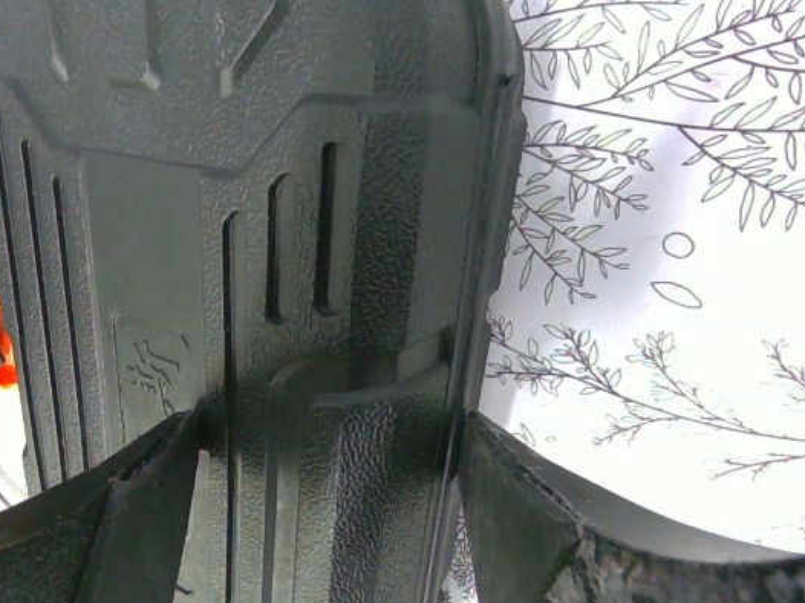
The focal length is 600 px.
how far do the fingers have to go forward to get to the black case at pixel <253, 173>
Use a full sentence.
The black case at pixel <253, 173> lies ahead of the gripper tips, along the gripper axis, by 0.015 meters.
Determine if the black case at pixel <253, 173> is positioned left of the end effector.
yes
